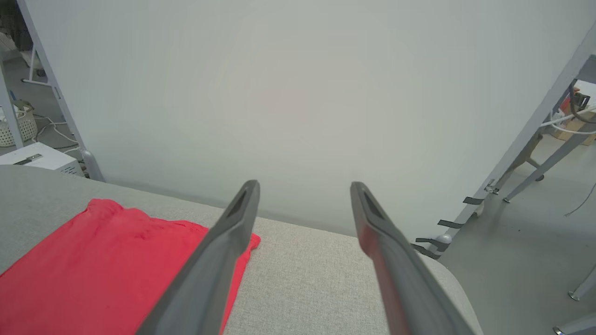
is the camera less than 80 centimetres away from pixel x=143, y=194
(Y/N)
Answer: Y.
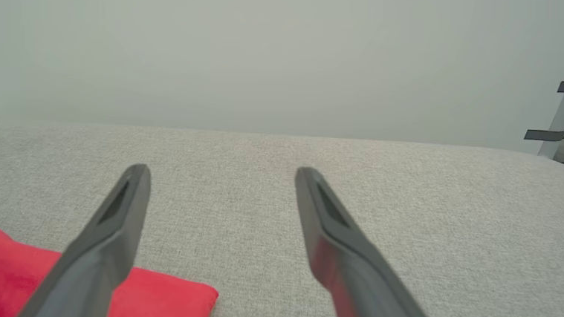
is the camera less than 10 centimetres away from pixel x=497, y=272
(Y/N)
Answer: N.
